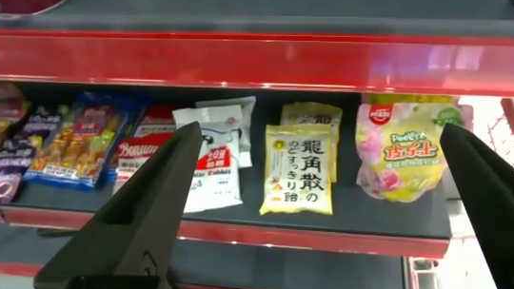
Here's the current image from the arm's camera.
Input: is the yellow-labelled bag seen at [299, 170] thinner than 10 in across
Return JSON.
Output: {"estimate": true}
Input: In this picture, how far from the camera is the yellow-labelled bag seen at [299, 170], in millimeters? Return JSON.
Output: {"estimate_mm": 602}
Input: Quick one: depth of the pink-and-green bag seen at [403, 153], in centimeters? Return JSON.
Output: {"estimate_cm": 49.6}
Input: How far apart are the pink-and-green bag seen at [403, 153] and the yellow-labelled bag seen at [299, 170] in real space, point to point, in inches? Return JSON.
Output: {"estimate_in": 7.8}
